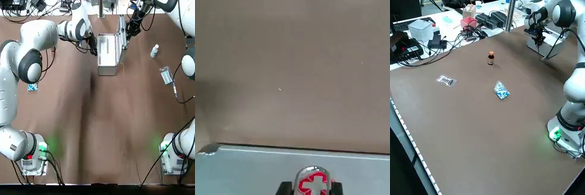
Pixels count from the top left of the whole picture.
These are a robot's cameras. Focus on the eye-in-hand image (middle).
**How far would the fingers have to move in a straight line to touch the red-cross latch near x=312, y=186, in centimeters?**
0.6 cm

